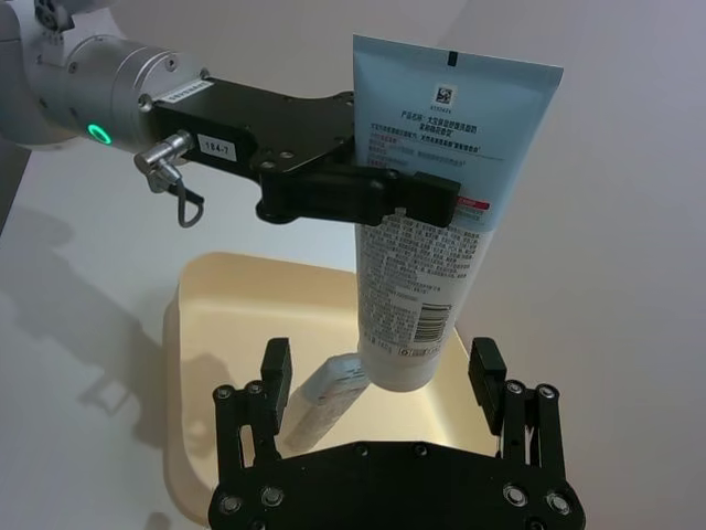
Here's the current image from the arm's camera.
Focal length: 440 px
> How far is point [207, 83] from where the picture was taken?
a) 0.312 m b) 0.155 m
b
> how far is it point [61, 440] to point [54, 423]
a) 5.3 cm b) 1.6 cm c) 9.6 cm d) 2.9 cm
b
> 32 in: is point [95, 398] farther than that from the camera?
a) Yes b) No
b
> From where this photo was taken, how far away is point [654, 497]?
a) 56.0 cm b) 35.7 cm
b
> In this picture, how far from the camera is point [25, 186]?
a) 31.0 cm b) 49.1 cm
b
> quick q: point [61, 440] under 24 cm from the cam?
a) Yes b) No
b
